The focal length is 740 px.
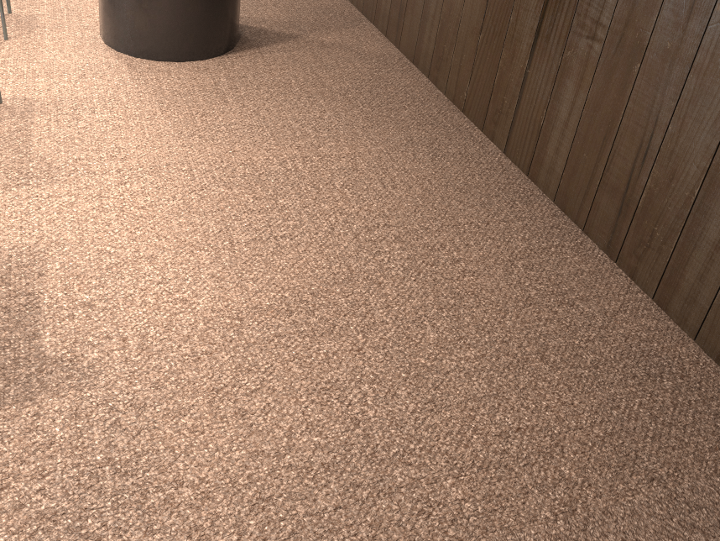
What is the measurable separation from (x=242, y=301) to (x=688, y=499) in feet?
4.61

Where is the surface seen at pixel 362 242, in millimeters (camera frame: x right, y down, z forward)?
(11, -108, 2822)

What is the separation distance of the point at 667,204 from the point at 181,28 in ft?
8.36

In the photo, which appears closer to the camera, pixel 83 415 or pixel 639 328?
pixel 83 415

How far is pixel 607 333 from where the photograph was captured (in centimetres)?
262

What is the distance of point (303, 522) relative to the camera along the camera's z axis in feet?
6.24

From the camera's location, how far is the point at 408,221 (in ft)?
9.76

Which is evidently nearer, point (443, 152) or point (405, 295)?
point (405, 295)

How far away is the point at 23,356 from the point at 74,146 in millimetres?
1211

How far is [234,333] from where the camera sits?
2356 mm

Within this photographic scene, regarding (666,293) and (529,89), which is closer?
(666,293)

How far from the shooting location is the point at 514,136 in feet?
11.3

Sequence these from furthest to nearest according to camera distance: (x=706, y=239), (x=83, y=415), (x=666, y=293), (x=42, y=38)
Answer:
(x=42, y=38)
(x=666, y=293)
(x=706, y=239)
(x=83, y=415)

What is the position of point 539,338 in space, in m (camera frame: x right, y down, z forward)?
(0.60, 0.22, 2.55)

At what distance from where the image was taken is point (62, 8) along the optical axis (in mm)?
4258

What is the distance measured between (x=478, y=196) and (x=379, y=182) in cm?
43

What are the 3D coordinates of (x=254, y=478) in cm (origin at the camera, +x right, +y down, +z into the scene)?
(-27, 52, 197)

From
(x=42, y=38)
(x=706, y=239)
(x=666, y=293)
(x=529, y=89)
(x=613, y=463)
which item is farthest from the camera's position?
(x=42, y=38)

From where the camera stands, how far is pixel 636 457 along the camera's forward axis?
221cm

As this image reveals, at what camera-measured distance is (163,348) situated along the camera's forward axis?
2.26 meters

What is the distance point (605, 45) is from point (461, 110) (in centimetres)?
115

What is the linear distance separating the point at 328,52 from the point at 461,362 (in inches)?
98.0

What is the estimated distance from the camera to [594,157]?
2.95 m
